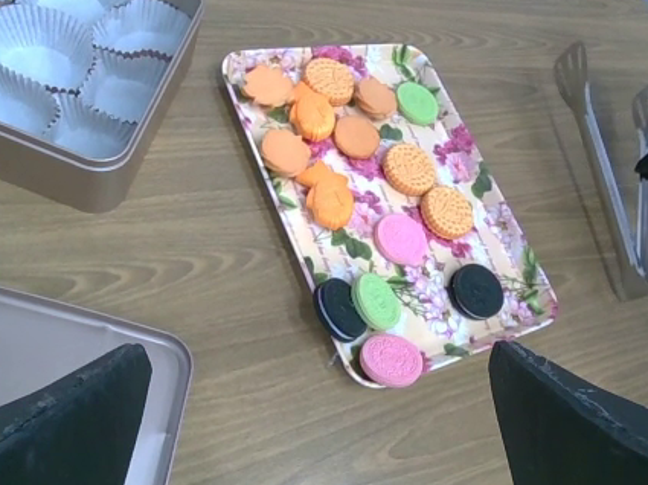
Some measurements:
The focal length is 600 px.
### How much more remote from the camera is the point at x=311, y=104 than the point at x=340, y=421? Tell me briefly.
94mm farther.

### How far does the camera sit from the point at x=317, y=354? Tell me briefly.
Depth: 419mm.

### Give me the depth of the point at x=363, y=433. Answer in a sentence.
It's 404mm away.

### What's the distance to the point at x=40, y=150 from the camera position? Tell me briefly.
Roughly 356mm.

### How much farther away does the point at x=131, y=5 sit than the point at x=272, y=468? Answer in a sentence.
It's 101mm farther away.

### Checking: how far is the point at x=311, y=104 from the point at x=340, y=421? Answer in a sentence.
The distance is about 254mm.

